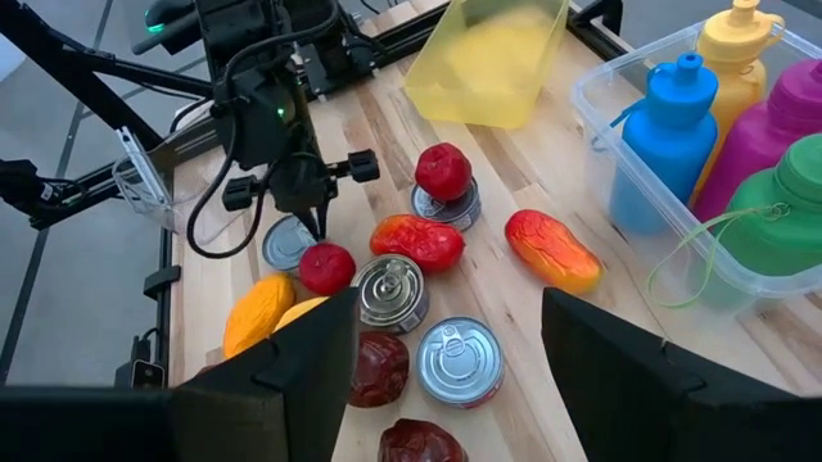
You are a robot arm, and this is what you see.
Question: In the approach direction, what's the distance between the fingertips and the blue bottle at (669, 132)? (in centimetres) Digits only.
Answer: 25.8

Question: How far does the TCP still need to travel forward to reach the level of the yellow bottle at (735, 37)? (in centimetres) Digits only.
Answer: 27.4

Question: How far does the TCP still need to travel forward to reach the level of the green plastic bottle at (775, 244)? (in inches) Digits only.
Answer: 7.0

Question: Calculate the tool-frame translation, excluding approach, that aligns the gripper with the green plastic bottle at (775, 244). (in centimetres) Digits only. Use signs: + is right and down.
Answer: (24.8, 5.5)

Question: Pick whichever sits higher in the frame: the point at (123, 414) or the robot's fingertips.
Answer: The robot's fingertips

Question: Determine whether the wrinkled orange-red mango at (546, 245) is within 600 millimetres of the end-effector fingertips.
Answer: Yep

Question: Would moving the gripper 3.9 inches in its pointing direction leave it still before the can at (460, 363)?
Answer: Yep

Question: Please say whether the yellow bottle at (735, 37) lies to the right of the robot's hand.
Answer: Yep

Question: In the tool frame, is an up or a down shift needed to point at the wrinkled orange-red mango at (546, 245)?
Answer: down

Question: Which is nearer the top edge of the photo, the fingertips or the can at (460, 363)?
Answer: The fingertips

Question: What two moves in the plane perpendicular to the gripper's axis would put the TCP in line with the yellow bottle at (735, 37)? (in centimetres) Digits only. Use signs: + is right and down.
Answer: (25.0, -8.7)

